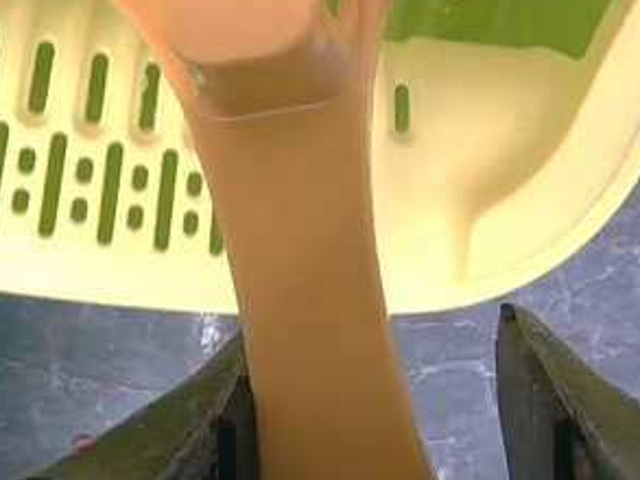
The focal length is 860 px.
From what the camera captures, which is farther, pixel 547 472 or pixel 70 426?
pixel 70 426

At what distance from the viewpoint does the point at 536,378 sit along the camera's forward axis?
107mm

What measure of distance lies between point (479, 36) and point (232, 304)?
0.130 m

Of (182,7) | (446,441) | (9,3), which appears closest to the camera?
(182,7)

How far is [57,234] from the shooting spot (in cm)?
20.8

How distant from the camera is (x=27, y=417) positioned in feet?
1.111

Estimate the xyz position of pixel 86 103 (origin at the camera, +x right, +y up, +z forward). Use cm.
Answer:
(-5.3, 3.2, 20.2)

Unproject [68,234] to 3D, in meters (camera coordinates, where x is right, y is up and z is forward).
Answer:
(-0.059, 0.001, 0.209)

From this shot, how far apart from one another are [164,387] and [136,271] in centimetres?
13.5

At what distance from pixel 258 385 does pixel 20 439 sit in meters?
0.267

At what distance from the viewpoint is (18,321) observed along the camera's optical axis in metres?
0.321

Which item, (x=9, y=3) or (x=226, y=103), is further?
(x=9, y=3)

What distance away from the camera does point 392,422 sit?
4.02 inches

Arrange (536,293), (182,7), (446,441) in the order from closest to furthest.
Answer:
(182,7) → (536,293) → (446,441)

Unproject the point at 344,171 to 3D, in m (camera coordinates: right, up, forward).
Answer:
(0.003, 0.008, 0.101)

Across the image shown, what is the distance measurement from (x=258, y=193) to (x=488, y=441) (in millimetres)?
296

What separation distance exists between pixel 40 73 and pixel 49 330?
0.148 m

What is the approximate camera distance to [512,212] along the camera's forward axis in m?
0.207

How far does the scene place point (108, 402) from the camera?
1.115 feet

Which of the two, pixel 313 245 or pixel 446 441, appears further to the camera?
pixel 446 441

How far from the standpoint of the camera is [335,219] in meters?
0.102

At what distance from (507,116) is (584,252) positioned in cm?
14.3

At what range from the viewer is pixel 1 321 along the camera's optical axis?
1.051 feet
